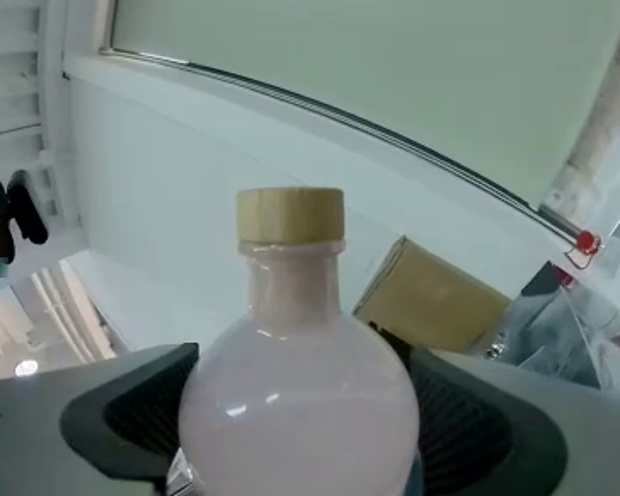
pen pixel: Can't see any pen.
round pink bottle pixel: (297, 440)
